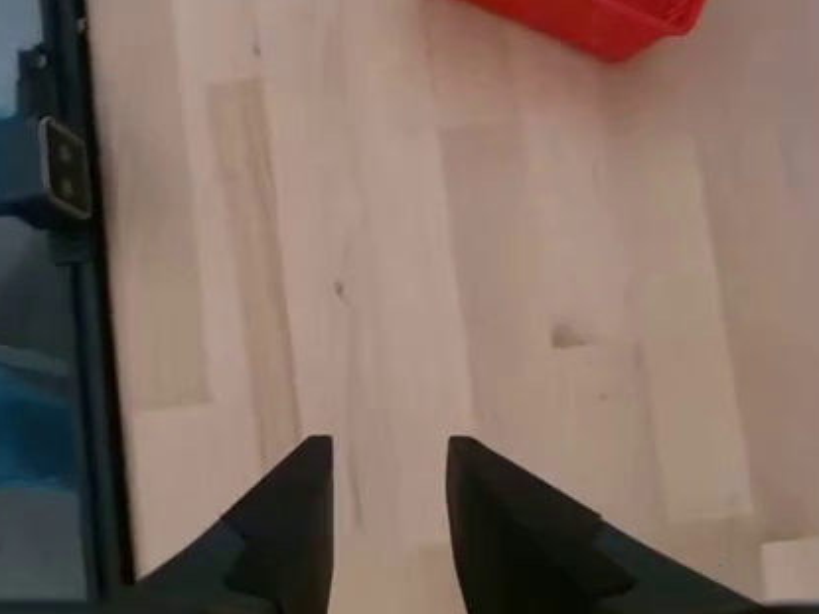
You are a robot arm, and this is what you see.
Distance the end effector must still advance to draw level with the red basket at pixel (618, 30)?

approximately 0.273 meters

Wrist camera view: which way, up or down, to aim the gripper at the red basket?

up

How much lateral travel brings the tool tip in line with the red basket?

right by 0.135 meters

